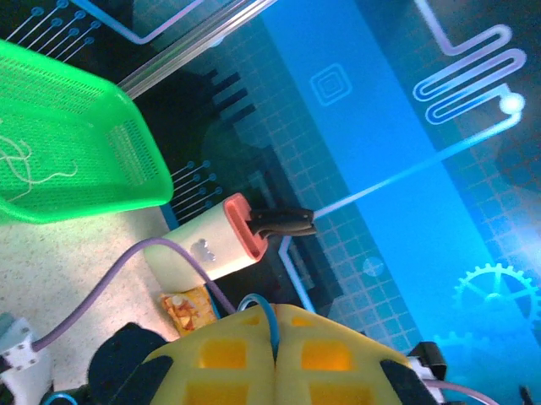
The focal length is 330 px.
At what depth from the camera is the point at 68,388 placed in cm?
41.1

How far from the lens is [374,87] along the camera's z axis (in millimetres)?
694

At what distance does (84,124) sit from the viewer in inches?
25.74

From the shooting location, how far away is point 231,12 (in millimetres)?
746

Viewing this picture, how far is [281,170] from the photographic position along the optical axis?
76.1 centimetres

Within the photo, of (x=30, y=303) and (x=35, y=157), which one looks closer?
(x=30, y=303)

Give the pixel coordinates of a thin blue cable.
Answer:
[272, 325]

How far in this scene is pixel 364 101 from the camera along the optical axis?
0.702 m

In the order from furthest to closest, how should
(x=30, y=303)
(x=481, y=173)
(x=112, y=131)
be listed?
(x=112, y=131), (x=481, y=173), (x=30, y=303)

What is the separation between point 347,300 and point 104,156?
1.966 feet

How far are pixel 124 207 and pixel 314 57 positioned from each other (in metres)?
0.510

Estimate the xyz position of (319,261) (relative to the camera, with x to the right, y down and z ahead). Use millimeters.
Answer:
(112, 133, 743)

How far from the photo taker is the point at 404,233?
69.0cm

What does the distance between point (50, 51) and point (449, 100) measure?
0.803m

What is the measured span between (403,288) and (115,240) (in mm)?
586

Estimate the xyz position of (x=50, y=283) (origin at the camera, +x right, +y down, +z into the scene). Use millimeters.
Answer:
(-305, 113, 452)

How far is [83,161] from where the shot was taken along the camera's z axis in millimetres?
606

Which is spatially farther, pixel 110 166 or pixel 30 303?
pixel 110 166
